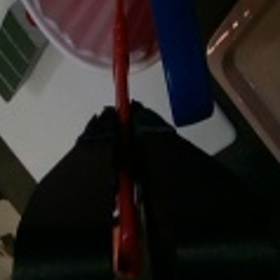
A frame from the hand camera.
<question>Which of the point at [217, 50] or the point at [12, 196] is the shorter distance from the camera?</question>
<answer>point at [217, 50]</answer>
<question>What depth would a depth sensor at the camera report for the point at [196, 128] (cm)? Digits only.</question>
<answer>33.9</answer>
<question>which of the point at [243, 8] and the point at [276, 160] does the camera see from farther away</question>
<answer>point at [276, 160]</answer>
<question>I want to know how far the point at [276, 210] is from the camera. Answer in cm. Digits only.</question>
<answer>34.4</answer>
